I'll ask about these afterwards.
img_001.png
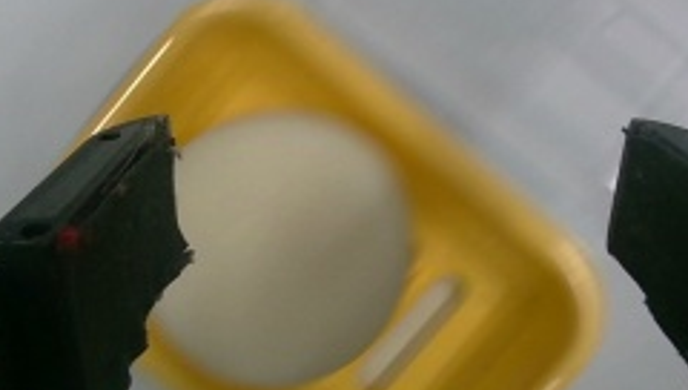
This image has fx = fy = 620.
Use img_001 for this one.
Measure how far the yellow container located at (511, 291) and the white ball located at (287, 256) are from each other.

The vector from the yellow container located at (511, 291) to the white ball located at (287, 256) has a length of 6.2 centimetres.

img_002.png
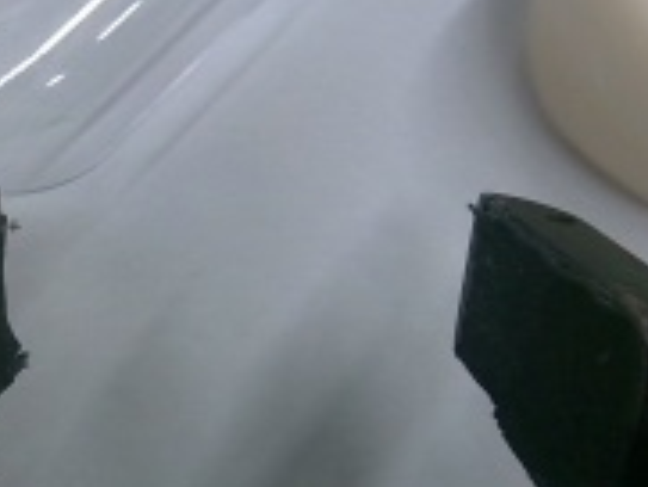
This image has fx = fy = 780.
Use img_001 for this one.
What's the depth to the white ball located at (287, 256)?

The range from the camera to the white ball located at (287, 256) is 17.6 centimetres.

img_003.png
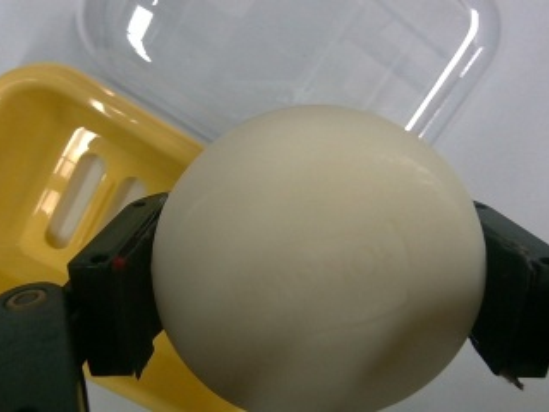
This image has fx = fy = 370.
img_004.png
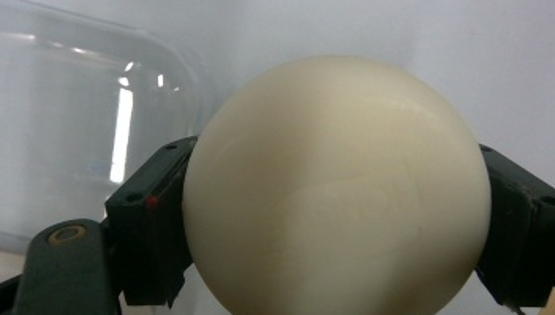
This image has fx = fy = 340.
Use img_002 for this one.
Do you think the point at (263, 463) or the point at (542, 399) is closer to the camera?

Measured from the camera, the closer of the point at (263, 463) and the point at (542, 399) is the point at (542, 399).

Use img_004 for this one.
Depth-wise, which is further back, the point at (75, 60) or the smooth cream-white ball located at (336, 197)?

Out of the point at (75, 60) and the smooth cream-white ball located at (336, 197), the one further from the camera is the point at (75, 60).

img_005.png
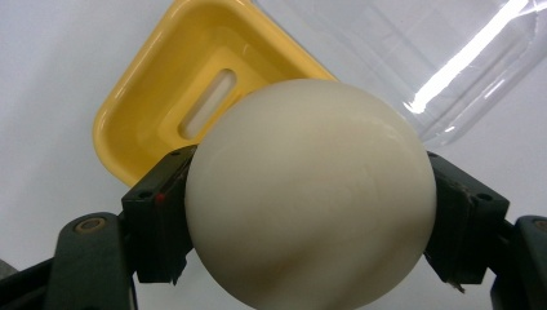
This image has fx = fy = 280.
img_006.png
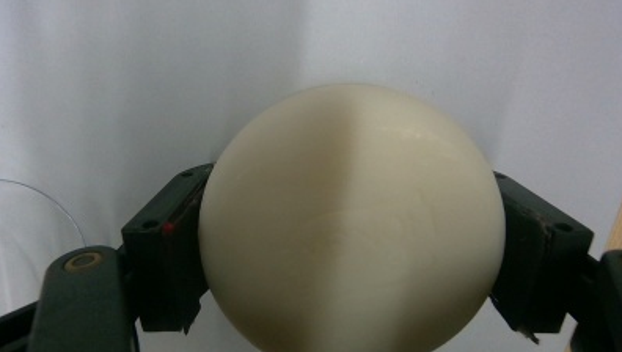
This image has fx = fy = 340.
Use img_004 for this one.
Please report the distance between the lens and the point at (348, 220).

Relative to the camera, the point at (348, 220) sits at a depth of 6.8 centimetres.

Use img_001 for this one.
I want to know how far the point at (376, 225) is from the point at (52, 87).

Going straight from the point at (376, 225) to the point at (52, 87) covers 10.7 centimetres.

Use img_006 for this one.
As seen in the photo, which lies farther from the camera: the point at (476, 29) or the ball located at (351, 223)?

Of the point at (476, 29) and the ball located at (351, 223), the more distant from the viewpoint is the point at (476, 29).

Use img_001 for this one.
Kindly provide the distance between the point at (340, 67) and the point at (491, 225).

A string stretched from the point at (340, 67) to the point at (491, 225) would measure 5.7 centimetres.

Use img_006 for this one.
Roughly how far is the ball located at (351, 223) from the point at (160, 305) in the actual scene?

Measured point to point, the ball located at (351, 223) and the point at (160, 305) are 4.2 centimetres apart.

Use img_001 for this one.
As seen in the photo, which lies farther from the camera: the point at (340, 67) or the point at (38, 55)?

From the camera's viewpoint, the farther of the point at (340, 67) and the point at (38, 55) is the point at (38, 55).

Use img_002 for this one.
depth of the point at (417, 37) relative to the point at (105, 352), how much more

The depth of the point at (417, 37) exceeds that of the point at (105, 352) by 3.2 centimetres.

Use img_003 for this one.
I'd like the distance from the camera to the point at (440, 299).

The point at (440, 299) appears at a camera distance of 7.1 centimetres.

